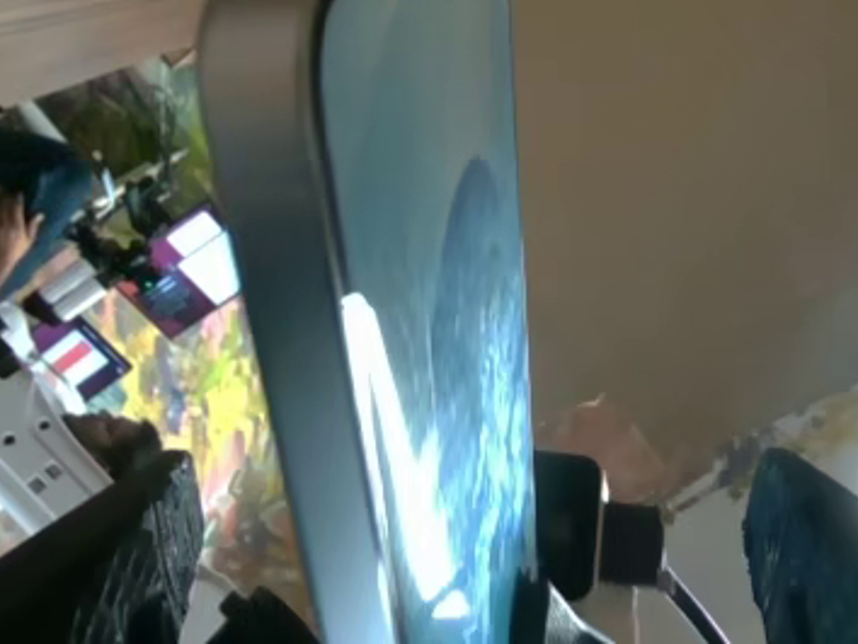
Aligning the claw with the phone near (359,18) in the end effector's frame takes 0.7 cm to the left and 6.1 cm up.
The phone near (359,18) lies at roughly 5.3 cm from the camera.
